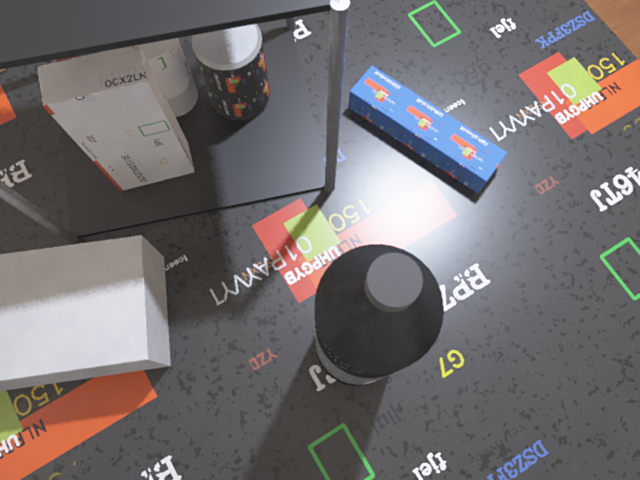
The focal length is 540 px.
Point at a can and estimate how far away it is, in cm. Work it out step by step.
Pixel: (234, 70)
Opposite edges: (204, 80), (266, 69)
Size in the image = √((266 - 204)² + (80 - 69)²) = 63 px
True size ≈ 6.9 cm
Depth = focal length · true size / size in the image = 540 · 6.9 / 63 = 59.1 cm
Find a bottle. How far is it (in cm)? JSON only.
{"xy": [375, 313], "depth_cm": 31.2}
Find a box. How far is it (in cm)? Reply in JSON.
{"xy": [117, 115], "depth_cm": 49.5}
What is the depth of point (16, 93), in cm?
67.8
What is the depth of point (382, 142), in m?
0.66
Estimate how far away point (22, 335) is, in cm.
50.7
